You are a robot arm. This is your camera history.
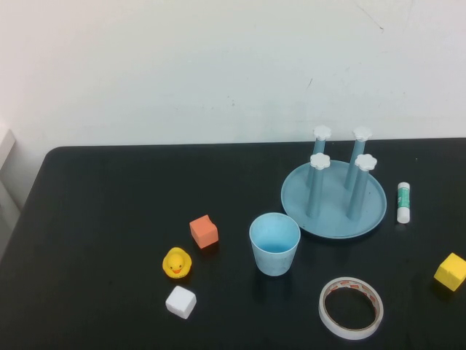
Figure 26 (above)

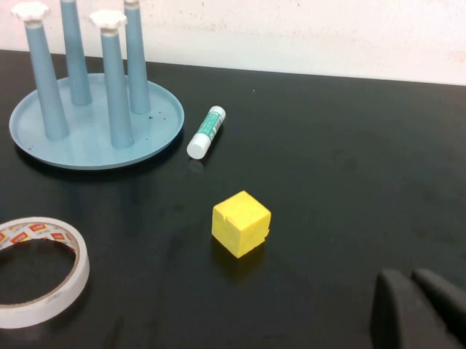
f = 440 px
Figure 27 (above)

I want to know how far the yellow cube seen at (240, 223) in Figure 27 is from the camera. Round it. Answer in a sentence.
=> The distance between the lens and the yellow cube seen at (240, 223) in Figure 27 is 39cm.
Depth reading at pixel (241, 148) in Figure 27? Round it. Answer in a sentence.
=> Pixel (241, 148) in Figure 27 sits 53cm from the camera.
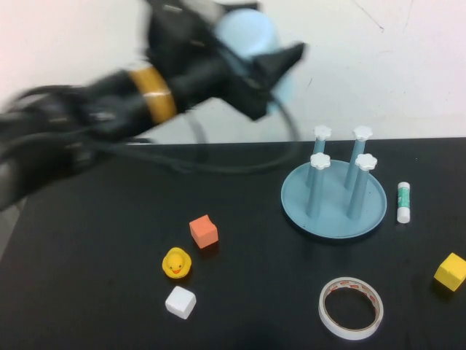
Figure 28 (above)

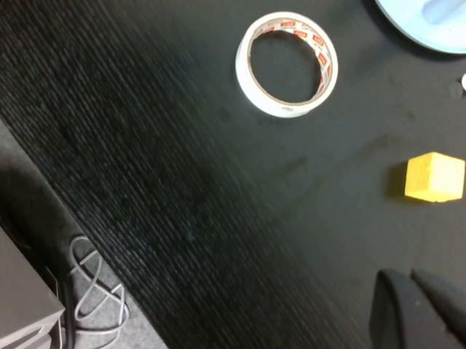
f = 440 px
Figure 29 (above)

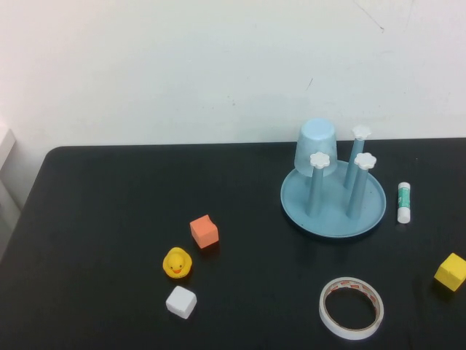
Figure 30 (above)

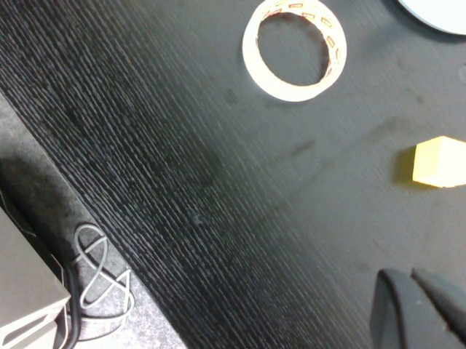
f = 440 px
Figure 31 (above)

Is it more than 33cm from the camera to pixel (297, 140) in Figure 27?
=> yes
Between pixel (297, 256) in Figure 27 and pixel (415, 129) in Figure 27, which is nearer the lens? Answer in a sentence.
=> Between pixel (297, 256) in Figure 27 and pixel (415, 129) in Figure 27, the nearer to the camera turns out to be pixel (297, 256) in Figure 27.
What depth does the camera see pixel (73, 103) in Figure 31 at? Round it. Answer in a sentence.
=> Measured from the camera, pixel (73, 103) in Figure 31 is 37cm away.
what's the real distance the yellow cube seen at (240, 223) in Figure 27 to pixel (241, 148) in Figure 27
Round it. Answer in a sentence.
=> Taking depth into account, the yellow cube seen at (240, 223) in Figure 27 and pixel (241, 148) in Figure 27 are 16cm apart.
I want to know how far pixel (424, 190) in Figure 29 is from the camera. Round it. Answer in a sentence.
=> Measured from the camera, pixel (424, 190) in Figure 29 is 43cm away.
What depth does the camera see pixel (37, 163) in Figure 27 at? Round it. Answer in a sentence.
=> The picture puts pixel (37, 163) in Figure 27 at a depth of 48cm.
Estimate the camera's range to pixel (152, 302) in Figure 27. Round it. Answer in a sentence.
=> The distance from the camera to pixel (152, 302) in Figure 27 is 37cm.
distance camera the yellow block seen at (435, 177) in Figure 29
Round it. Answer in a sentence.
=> Looking through the camera, the yellow block seen at (435, 177) in Figure 29 is about 43cm away.
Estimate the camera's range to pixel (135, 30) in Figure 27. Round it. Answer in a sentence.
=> Pixel (135, 30) in Figure 27 is at a depth of 50cm.
